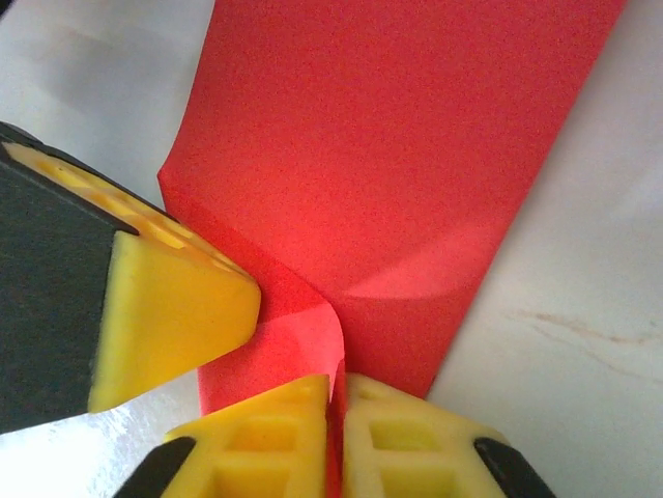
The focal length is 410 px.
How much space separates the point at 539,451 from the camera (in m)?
0.08

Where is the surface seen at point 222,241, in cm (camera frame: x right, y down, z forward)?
(-3.0, -0.2, 11.5)

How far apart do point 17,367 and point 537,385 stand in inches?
3.74

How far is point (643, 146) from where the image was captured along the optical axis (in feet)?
0.22

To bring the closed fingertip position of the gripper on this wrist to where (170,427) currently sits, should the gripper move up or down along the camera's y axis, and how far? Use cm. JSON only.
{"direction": "down", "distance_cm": 2.2}

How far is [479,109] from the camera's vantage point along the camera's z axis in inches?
3.21

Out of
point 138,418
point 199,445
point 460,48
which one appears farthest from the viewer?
point 138,418

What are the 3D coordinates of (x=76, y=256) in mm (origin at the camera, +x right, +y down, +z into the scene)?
(-45, 1, 72)

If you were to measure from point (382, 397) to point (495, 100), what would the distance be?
6.2 centimetres

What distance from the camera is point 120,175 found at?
0.14 metres

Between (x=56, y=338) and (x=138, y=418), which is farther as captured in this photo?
(x=138, y=418)

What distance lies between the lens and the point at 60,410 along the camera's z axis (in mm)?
75

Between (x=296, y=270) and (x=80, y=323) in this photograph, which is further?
(x=296, y=270)

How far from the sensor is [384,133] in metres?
0.09

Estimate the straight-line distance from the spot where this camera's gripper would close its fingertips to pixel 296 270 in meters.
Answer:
0.03

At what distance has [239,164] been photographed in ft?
0.37

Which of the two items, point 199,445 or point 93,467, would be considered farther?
point 93,467

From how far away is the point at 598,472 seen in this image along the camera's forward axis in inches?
2.81

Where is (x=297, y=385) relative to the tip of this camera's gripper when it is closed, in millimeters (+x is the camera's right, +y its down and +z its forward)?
(-8, -6, -11)

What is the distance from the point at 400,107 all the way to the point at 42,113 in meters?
0.16

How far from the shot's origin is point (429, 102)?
0.284ft

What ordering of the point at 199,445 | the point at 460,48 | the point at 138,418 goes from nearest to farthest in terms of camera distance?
the point at 199,445, the point at 460,48, the point at 138,418

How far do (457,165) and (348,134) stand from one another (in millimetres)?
27

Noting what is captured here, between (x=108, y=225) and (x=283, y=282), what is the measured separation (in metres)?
0.04

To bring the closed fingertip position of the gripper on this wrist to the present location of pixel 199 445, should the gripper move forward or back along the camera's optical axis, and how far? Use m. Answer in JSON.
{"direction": "back", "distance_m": 0.032}

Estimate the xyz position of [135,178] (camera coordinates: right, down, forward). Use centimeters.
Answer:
(-6.5, -2.4, 13.6)

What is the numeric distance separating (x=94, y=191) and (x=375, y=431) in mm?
81
